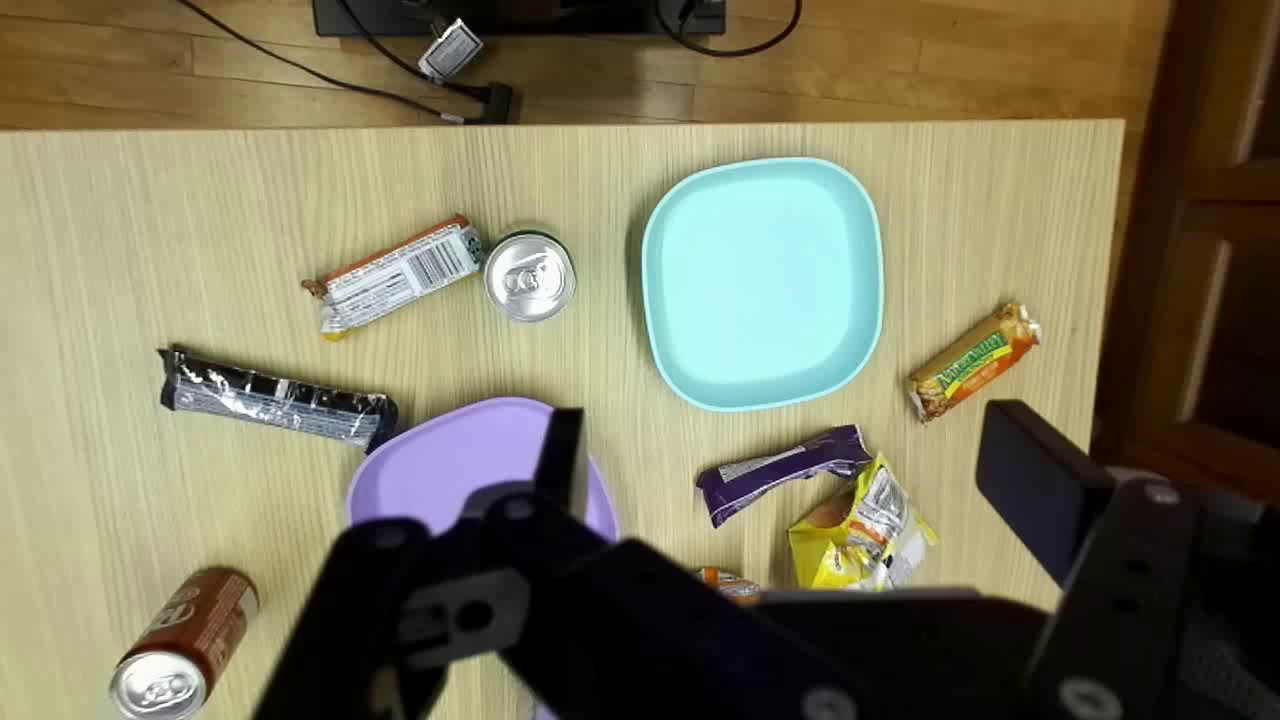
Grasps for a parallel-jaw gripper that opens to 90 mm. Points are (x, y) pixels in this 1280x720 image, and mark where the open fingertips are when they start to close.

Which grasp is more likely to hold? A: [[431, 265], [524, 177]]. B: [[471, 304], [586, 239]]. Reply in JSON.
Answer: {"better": "B", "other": "misses"}

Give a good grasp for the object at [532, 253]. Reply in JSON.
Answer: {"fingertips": [[469, 282], [585, 260]]}

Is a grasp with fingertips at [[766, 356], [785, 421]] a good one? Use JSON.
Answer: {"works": true}

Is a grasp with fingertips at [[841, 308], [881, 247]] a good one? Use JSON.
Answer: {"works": false, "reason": "slips"}

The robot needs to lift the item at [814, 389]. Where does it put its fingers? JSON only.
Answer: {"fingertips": [[625, 301], [671, 295]]}

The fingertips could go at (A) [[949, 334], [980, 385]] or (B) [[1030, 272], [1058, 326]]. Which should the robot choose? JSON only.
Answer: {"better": "A", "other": "misses"}

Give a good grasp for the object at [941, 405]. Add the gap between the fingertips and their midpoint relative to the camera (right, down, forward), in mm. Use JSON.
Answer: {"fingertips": [[947, 324], [979, 397]], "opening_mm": 75, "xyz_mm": [267, 8, 615]}

